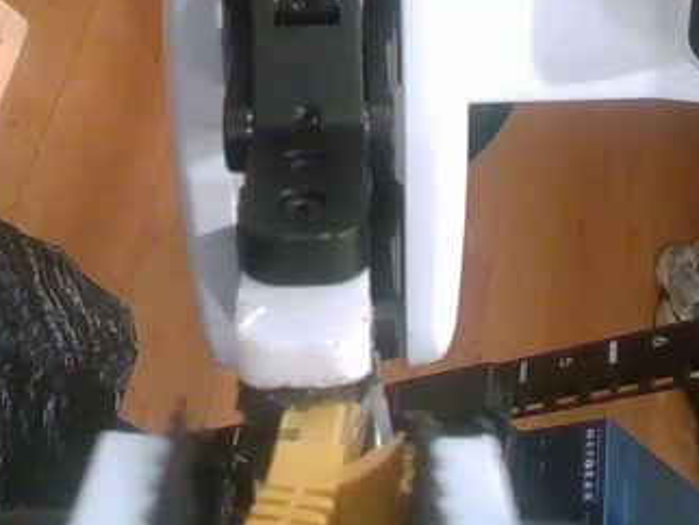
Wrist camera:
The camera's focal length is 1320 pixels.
- The surface at <621, 215> and the surface at <79, 18>: distance, in metres?
= 1.45
- The surface at <606, 296> and the surface at <645, 246>: distance, in metres?
= 0.24
- The surface at <7, 402> and the surface at <59, 61>: distance, in metres?
= 1.33
- Can you tell how far the surface at <79, 18> is from the camera, in metres?
= 1.88
